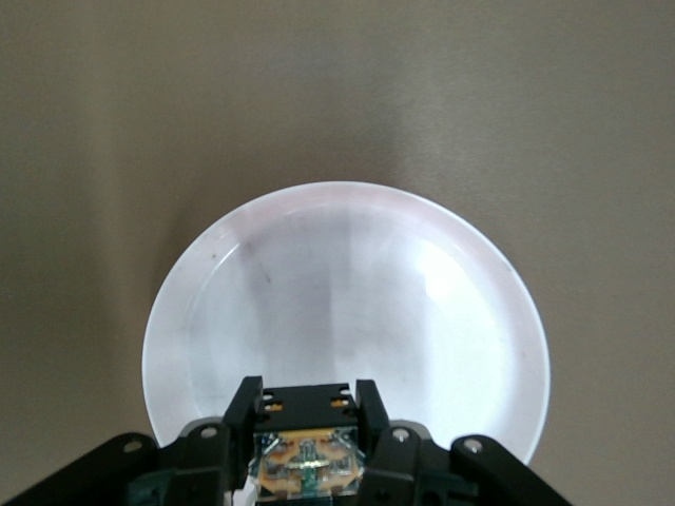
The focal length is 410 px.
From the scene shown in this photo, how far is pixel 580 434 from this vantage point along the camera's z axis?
204 millimetres

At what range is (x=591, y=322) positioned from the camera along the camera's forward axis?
19.4cm

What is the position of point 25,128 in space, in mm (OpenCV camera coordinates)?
(-149, -60, 191)

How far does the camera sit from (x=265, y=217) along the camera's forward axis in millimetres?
182

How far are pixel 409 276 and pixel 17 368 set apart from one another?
20.7 cm

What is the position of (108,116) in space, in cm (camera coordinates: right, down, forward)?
(-10.8, -6.5, 18.9)

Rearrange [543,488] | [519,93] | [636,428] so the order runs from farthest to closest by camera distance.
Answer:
[636,428] → [519,93] → [543,488]

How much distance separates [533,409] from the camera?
7.29 inches

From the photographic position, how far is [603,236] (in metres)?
0.188

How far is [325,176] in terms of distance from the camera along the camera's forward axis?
189 mm

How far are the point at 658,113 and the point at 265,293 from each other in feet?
0.638

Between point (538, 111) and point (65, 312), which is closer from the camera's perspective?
point (538, 111)

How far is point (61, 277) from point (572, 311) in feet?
0.824

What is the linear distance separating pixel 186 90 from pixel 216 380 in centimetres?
13.9

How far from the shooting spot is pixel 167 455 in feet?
0.370

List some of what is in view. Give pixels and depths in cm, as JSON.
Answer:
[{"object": "orange switch", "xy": [308, 462], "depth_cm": 12.9}, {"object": "pink plate", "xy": [443, 317], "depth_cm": 19.1}]

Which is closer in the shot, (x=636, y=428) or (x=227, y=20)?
(x=227, y=20)

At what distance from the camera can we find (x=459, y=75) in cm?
18.0
